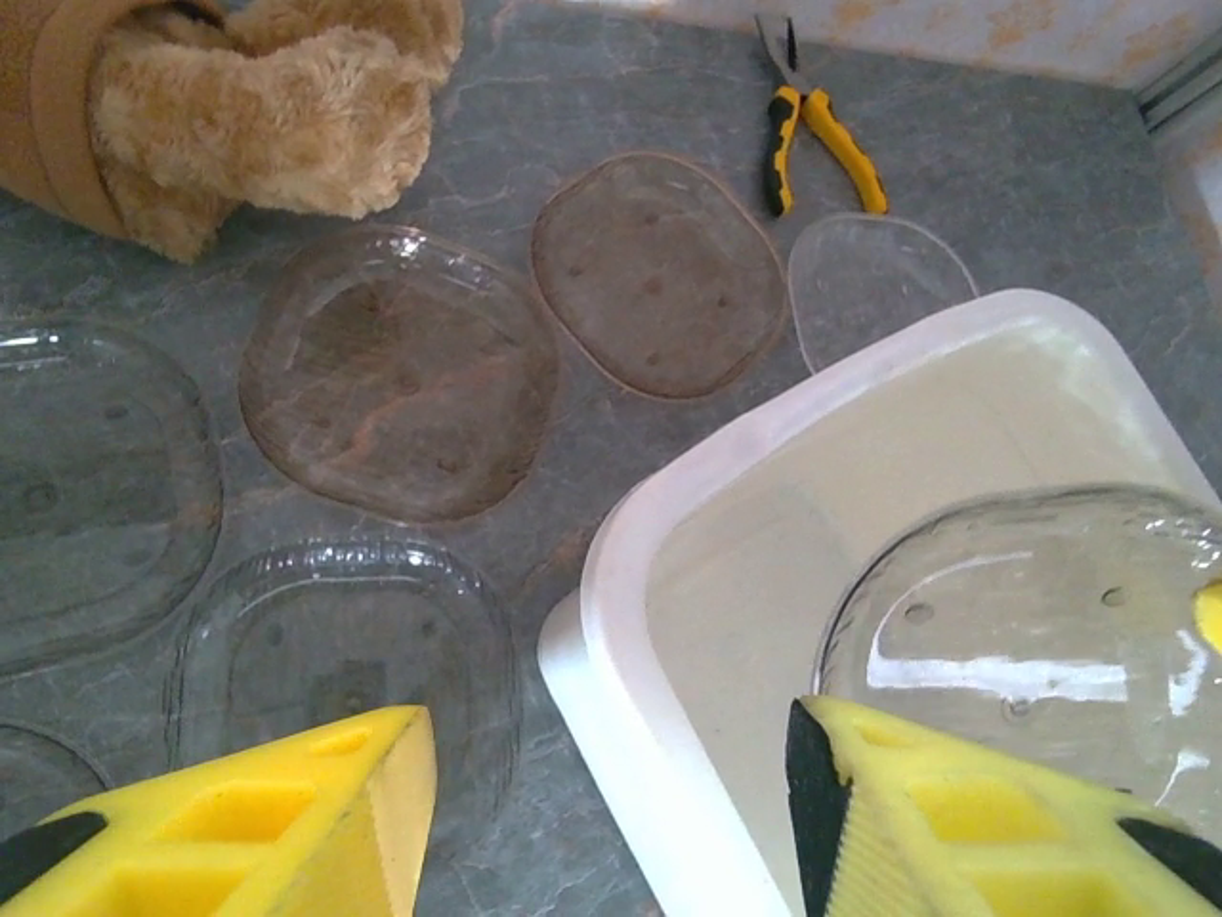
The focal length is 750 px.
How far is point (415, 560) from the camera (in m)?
0.350
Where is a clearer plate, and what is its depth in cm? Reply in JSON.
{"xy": [312, 635], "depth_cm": 32.8}
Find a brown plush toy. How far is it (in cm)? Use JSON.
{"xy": [155, 115], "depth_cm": 27.3}
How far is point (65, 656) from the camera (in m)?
0.298
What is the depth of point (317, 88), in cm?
26.3
